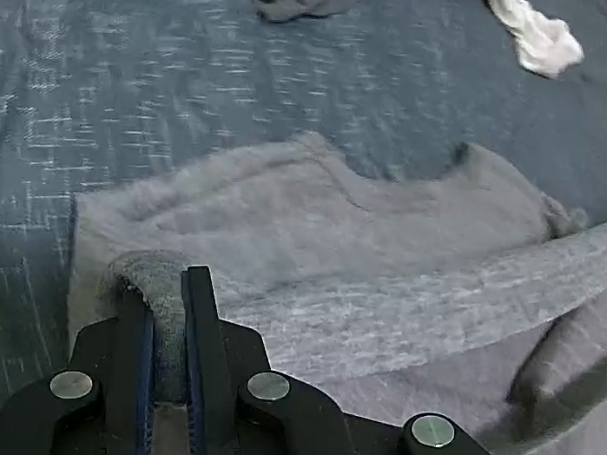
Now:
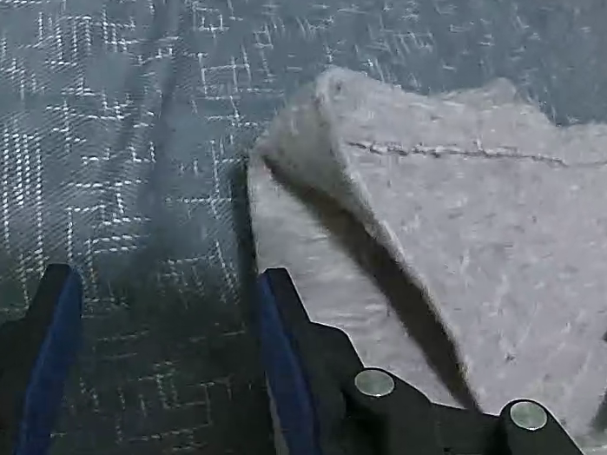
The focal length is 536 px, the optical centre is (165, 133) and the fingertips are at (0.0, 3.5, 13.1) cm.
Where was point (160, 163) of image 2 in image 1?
out of view
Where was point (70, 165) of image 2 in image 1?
out of view
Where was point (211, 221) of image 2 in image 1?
[22, 242]
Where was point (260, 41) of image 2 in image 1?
[84, 97]
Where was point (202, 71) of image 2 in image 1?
[29, 123]
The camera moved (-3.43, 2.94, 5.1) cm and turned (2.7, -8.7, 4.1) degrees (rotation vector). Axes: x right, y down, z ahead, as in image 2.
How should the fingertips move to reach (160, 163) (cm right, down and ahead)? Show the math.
Match in image 1: out of view, so can't triangulate
Depth by eye ≈ 15.3 cm
Right of the camera = (x - centre x) × depth / focal length = (160 - 165) × 15.3 / 536 = -0.1 cm
Down from the camera = (y - centre y) × depth / focal length = (163 - 133) × 15.3 / 536 = 0.9 cm
Offset = (right, down, depth) - fingertips = (-0.1, 0.9, 15.3) - (0.0, 3.5, 13.1) = (-0.1, -2.6, 2.2) cm
Between the fingers? no
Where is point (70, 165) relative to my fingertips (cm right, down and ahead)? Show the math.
Match in image 1: out of view, so can't triangulate
Depth by eye ≈ 14.5 cm
Right of the camera = (x - centre x) × depth / focal length = (70 - 165) × 14.5 / 536 = -2.6 cm
Down from the camera = (y - centre y) × depth / focal length = (165 - 133) × 14.5 / 536 = 0.9 cm
Offset = (right, down, depth) - fingertips = (-2.6, 0.9, 14.5) - (0.0, 3.5, 13.1) = (-2.6, -2.6, 1.4) cm
Between the fingers? no
